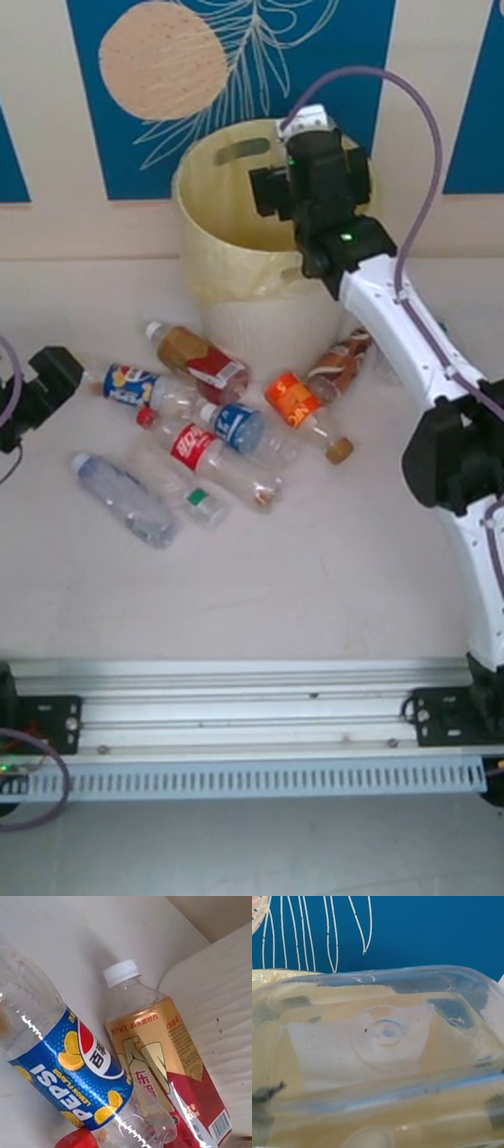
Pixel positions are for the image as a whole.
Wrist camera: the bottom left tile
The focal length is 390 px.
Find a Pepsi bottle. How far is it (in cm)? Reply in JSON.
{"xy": [49, 1049], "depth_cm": 24.9}
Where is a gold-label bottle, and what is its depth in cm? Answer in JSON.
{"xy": [168, 1074], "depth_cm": 32.2}
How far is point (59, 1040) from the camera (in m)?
0.251
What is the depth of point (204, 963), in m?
0.393
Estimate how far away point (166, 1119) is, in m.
0.304
